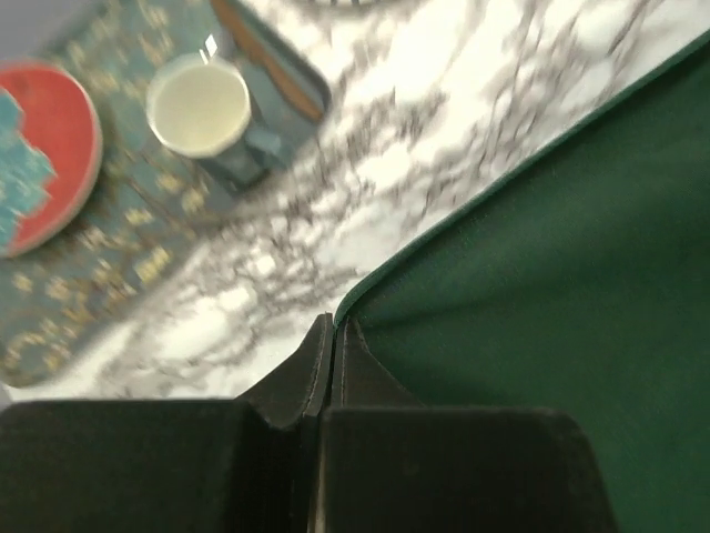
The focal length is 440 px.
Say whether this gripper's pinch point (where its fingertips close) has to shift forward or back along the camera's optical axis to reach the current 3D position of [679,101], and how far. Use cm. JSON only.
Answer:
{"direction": "forward", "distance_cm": 8.5}

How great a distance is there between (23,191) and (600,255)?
1.800 feet

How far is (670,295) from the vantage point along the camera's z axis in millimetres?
233

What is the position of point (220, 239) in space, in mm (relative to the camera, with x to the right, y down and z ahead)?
(-142, -34, 448)

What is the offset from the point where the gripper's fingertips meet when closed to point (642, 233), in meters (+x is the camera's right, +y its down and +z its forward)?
(0.160, -0.039, 0.083)

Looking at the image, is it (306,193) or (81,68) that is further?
(81,68)

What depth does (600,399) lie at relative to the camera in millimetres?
227

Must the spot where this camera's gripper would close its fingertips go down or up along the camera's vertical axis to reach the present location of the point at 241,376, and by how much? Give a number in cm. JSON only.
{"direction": "down", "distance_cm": 8.3}

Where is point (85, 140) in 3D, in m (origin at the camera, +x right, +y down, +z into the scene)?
(-0.286, -0.138, 0.451)

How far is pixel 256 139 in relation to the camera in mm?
351

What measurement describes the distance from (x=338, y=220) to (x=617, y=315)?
27.0 centimetres

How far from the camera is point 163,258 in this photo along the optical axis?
447 mm

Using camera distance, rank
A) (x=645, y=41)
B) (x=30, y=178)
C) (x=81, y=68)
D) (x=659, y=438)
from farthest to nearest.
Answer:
1. (x=81, y=68)
2. (x=30, y=178)
3. (x=645, y=41)
4. (x=659, y=438)

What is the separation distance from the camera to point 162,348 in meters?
0.435

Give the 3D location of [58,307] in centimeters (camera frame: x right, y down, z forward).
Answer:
(-31.3, 3.7, 44.9)

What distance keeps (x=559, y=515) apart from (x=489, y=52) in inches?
19.78

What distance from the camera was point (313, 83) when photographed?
1.505 feet

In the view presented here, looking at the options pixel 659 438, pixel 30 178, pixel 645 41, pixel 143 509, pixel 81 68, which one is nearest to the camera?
pixel 143 509

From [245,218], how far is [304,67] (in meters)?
0.174

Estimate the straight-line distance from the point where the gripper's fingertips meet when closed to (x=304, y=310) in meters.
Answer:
0.281

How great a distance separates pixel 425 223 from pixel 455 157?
7.5 centimetres

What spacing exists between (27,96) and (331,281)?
1.317 feet

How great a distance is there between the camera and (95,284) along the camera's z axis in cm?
44.9

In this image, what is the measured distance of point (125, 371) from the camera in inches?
17.14

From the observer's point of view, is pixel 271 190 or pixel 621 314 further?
pixel 271 190

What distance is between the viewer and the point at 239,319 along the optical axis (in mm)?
431
